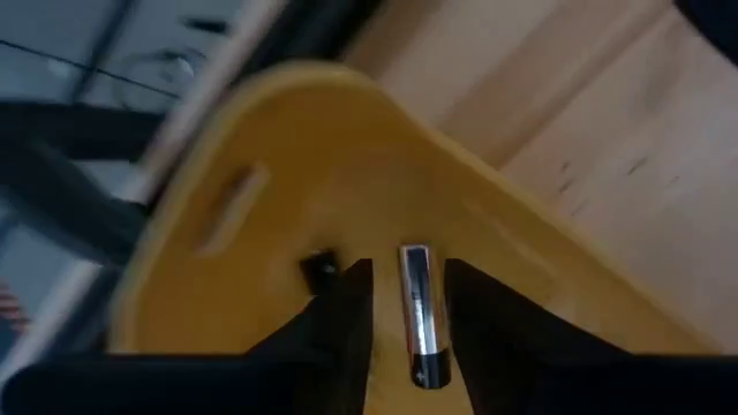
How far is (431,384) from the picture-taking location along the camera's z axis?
11.2cm

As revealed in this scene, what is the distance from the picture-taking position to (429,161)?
0.122 meters

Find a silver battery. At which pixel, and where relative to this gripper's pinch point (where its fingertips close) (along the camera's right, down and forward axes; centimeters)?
(418,317), offset (0.4, 1.4, 0.5)

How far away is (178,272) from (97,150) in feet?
0.285

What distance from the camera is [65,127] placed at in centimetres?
15.0

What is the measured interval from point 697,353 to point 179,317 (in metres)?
0.154

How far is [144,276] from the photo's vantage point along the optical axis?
9.6 cm

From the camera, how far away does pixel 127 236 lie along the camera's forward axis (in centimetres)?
13.8

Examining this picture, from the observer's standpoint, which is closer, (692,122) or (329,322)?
(329,322)

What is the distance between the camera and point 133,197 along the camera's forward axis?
0.148 m

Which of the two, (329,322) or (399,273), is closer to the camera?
(329,322)

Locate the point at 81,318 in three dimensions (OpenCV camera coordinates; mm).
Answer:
(-128, 48, 163)

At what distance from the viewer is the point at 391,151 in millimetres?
123

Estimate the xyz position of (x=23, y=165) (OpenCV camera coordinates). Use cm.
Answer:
(-12.2, -1.6, 13.0)

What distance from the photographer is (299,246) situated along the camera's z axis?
0.137m

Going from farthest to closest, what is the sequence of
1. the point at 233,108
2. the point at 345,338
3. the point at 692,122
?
the point at 692,122
the point at 233,108
the point at 345,338

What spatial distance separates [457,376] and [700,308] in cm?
7.6

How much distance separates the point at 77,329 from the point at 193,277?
10.0 centimetres
